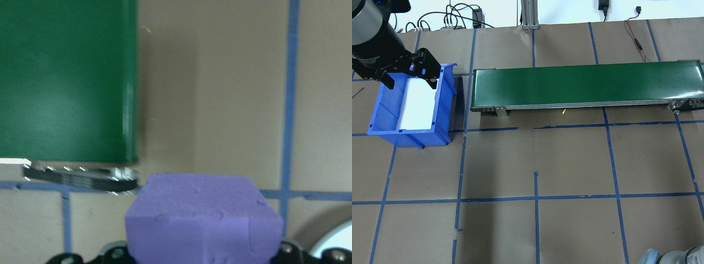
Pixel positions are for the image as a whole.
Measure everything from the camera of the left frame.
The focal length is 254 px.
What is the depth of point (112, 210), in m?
0.291
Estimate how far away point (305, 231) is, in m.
0.273
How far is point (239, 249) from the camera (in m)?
0.107
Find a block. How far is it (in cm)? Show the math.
Location: (203, 217)
Edges: (125, 218), (281, 218)
Size in the image = 281 - 125 = 156 px
True size ≈ 6.5 cm
Distance = focal length × true size / size in the image = 254 × 6.5 / 156 = 10.6 cm
